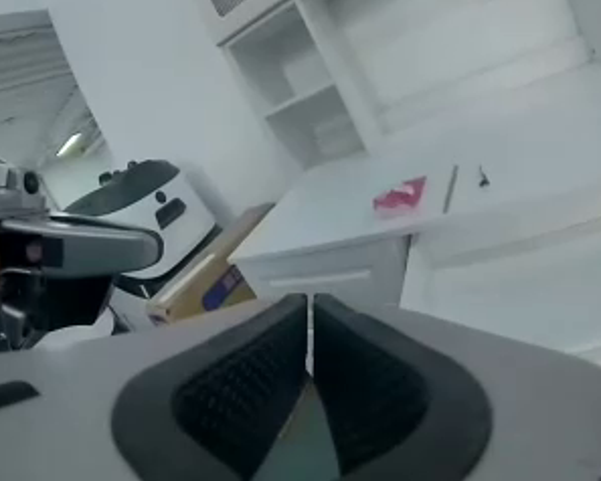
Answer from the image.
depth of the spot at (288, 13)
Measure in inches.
27.4 inches

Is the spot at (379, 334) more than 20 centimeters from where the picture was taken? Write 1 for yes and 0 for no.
0

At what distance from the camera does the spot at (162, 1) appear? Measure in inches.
39.0 inches

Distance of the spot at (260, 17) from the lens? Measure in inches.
26.6 inches

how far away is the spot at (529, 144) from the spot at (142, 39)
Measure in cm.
159.2 centimeters

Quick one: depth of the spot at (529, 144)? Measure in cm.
47.3 centimeters

